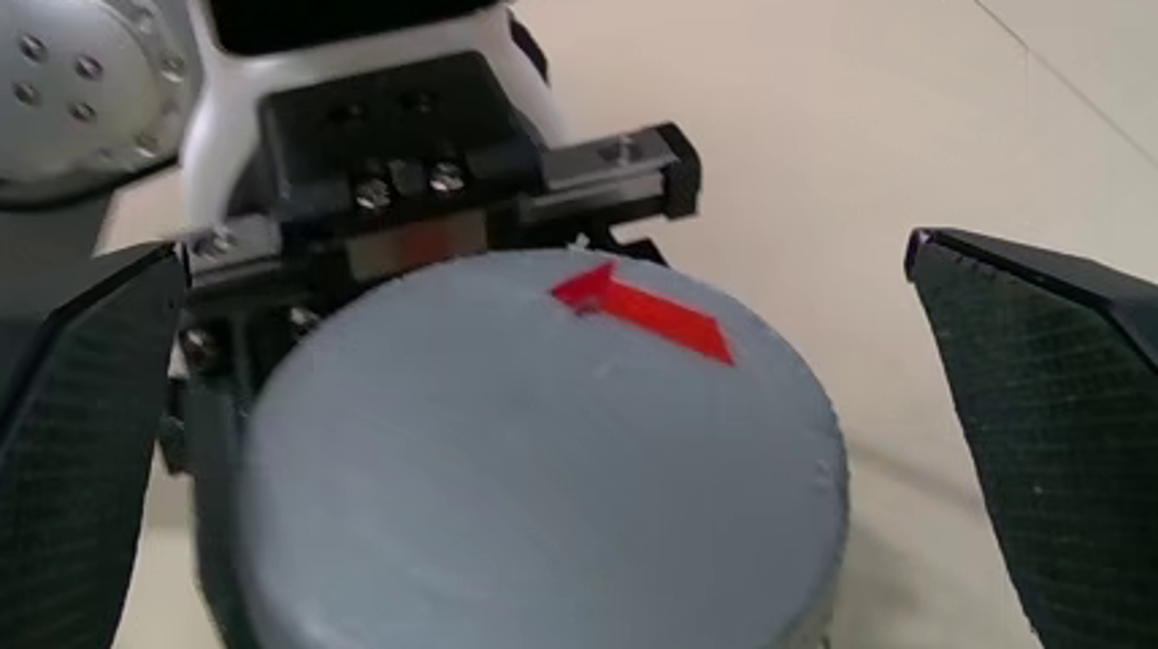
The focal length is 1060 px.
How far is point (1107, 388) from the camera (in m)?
0.072
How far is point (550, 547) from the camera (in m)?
0.081
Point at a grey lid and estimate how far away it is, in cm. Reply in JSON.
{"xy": [545, 536], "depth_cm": 8.2}
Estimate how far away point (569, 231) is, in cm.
15.4
